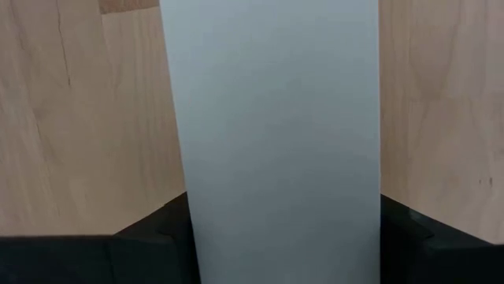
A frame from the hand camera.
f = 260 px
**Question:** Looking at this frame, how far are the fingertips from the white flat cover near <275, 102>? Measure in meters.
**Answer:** 0.055 meters away.

